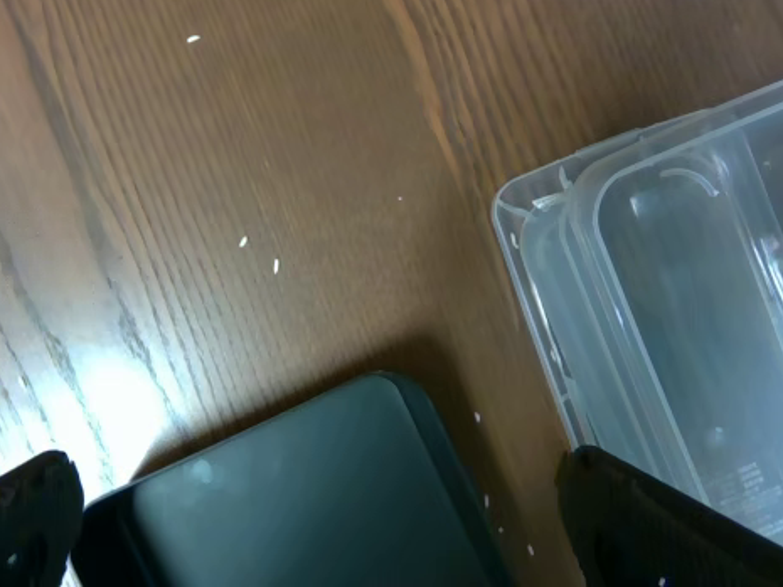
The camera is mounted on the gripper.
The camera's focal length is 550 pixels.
Aiming the tool tip at the black tray at (297, 485) without moving forward requires 0.01 m left and 0.15 m down.
